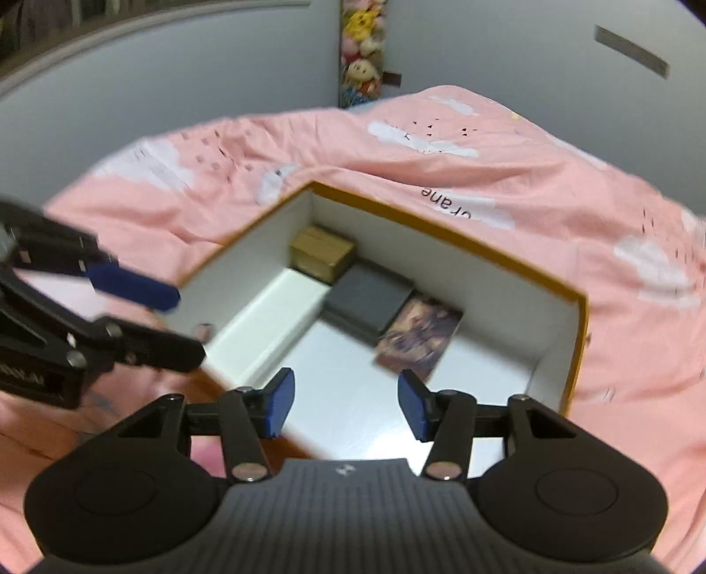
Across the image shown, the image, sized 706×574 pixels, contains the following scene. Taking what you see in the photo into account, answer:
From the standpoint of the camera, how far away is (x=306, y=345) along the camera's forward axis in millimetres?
337

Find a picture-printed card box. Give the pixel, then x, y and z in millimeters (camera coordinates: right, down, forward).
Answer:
[419,337], at (69, 37, 316)

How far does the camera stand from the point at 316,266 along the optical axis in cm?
34.6

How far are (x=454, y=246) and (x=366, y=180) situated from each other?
0.688 feet

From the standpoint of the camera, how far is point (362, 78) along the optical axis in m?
1.643

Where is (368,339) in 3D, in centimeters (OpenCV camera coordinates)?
(2.1, 4.1, 33.6)

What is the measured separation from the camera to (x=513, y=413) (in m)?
0.078

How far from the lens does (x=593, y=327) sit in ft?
1.063

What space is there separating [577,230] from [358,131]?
0.416 meters

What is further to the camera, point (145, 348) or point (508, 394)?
point (508, 394)

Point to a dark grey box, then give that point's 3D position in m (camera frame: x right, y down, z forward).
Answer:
(370, 300), at (0.023, 0.001, 0.335)

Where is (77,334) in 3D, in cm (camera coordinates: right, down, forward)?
(-9.4, 1.2, 8.6)

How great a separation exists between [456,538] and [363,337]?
0.305 metres

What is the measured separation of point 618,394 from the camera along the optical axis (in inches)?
10.39

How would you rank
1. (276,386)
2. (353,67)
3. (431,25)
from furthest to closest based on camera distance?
1. (353,67)
2. (431,25)
3. (276,386)

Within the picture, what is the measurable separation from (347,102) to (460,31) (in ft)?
2.762

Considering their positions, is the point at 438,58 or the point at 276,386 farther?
the point at 438,58

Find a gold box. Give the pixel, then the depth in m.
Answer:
(322,252), 0.343 m

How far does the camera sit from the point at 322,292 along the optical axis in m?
0.348

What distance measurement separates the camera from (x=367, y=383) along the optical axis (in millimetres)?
312
